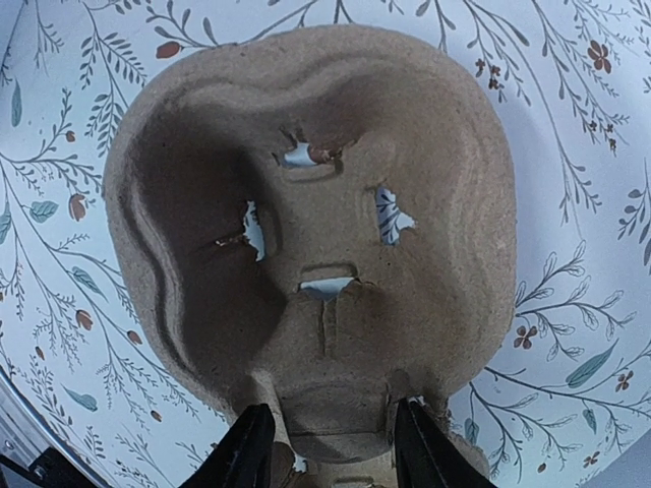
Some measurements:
Which is nearer to the camera, would you say: pixel (484, 398) or pixel (488, 41)? -> pixel (488, 41)
Which is nearest the camera out of pixel (131, 368) and pixel (367, 67)? -> pixel (367, 67)
How far from the camera would you say pixel (429, 323) is? -> ~0.096 metres
At what distance from the camera does pixel (150, 264) appear? -> ~0.082 metres
what is distance of pixel (203, 348) to the camera -> ~0.093 metres
how far is it pixel (429, 323) to pixel (488, 41) -> ~0.104 metres
What is the Euclidean distance between pixel (484, 398) and pixel (150, 264)? -> ~0.145 metres
